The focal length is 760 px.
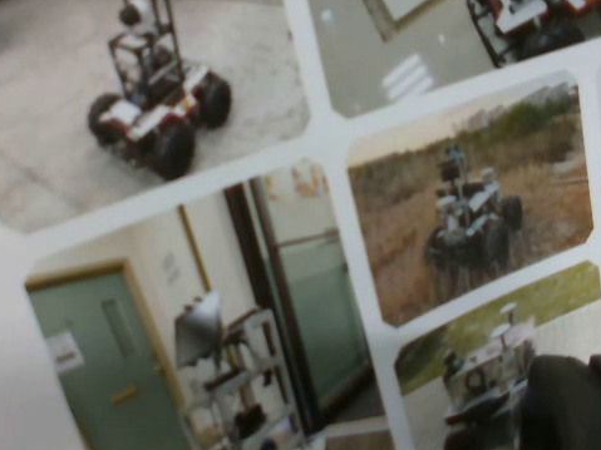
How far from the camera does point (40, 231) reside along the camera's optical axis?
0.289ft

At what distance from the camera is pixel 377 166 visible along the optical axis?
105 millimetres

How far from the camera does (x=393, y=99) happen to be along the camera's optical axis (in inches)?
4.13

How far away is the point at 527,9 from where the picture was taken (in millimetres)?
112

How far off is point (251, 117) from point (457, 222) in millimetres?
37

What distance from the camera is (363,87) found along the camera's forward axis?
0.337ft

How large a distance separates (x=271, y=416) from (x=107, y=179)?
0.039m

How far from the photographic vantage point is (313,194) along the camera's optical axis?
0.102 meters

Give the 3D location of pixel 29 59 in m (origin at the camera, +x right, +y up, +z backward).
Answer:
(-0.031, 0.019, -0.088)

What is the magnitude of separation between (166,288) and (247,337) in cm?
1.3

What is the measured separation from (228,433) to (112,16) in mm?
55

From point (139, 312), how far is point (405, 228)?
4.0 centimetres

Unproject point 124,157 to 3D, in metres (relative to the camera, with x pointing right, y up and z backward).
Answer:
(-0.021, 0.008, -0.091)

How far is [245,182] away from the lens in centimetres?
9.8

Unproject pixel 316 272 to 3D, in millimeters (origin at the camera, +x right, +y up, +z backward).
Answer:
(2, -7, -104)

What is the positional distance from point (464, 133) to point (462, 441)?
0.049m

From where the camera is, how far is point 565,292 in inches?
4.94

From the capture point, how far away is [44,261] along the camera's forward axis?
8.8 centimetres
